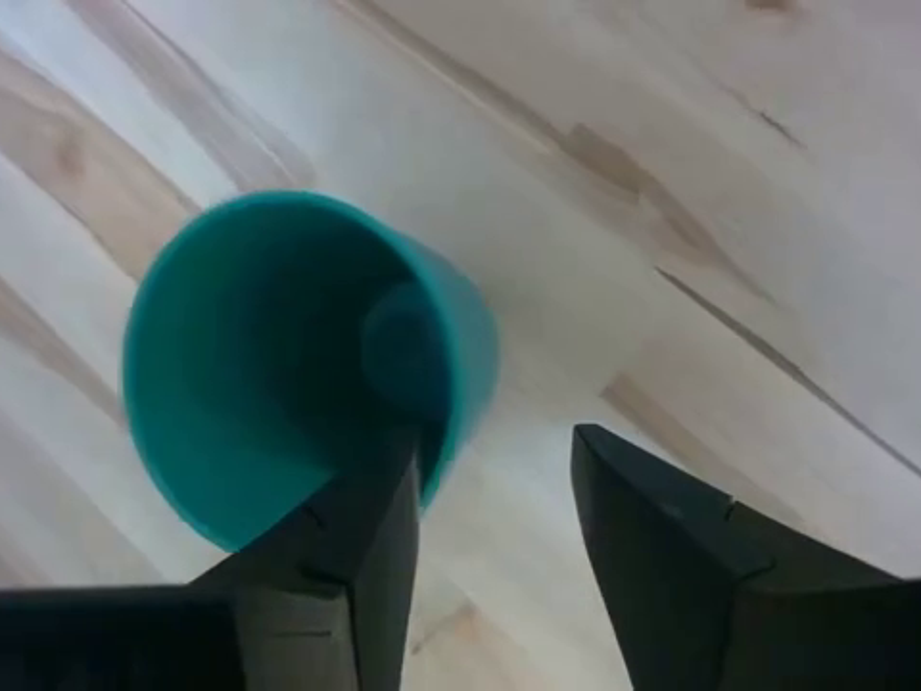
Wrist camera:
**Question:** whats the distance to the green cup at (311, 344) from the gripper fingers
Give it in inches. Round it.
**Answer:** 4 inches

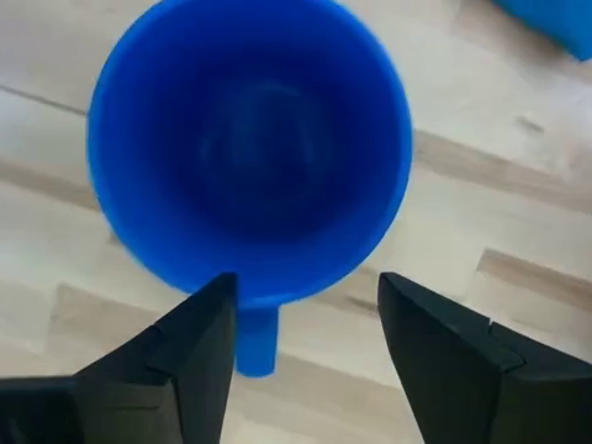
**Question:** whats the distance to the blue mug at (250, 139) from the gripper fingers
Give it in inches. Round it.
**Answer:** 4 inches

